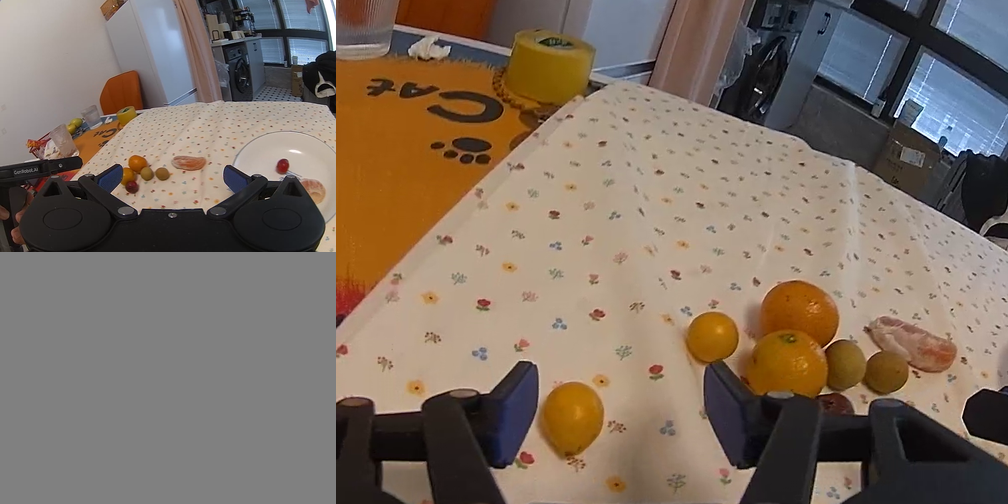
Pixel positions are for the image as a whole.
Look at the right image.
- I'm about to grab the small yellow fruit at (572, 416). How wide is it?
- approximately 1.1 in
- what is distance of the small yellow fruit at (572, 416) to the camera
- approximately 7.1 in
